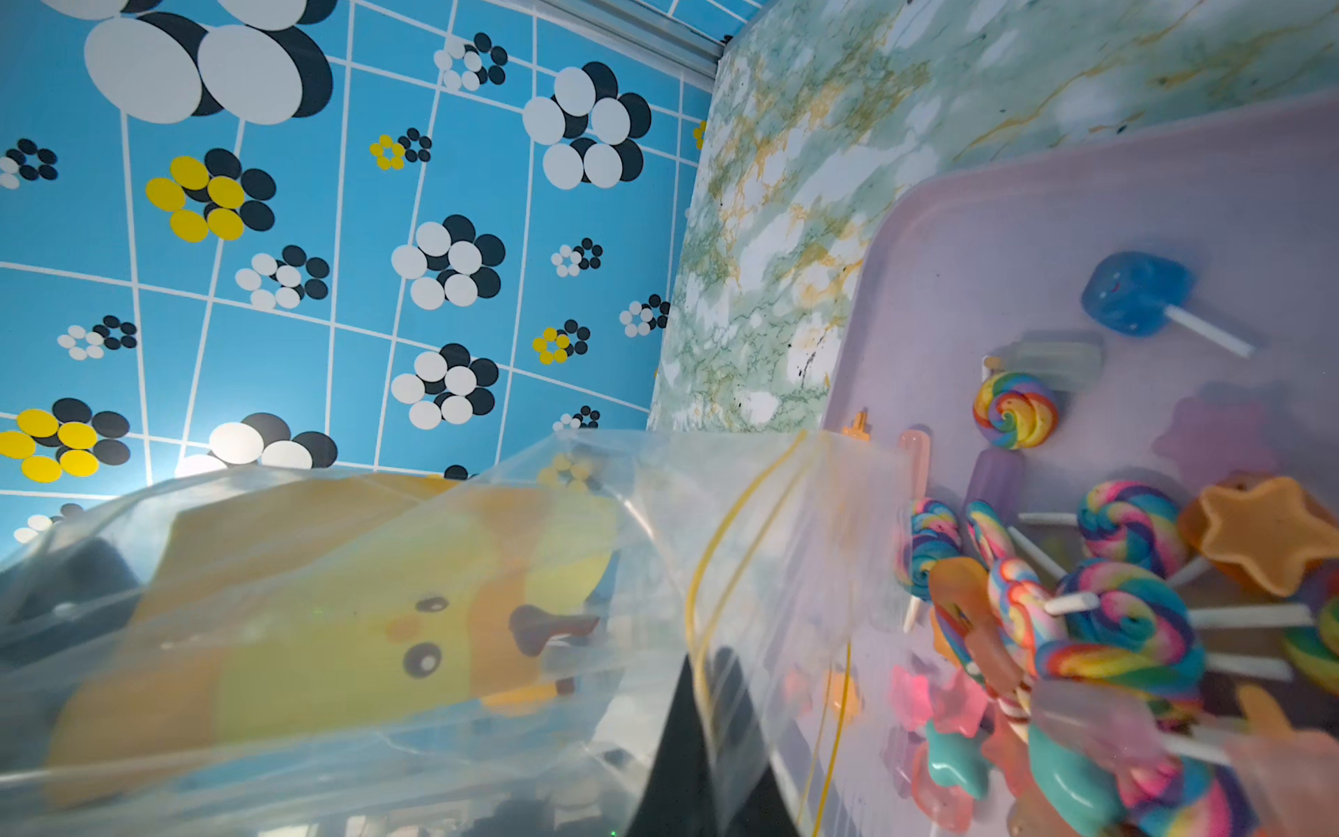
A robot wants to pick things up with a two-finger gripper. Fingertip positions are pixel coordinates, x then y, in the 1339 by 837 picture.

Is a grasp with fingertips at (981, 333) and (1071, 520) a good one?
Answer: No

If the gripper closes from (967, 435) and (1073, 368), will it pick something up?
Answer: Yes

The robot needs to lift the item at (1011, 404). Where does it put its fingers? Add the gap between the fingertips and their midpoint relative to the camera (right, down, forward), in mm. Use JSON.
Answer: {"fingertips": [[961, 434], [1094, 386]], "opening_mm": 45, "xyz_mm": [111, 1, 160]}

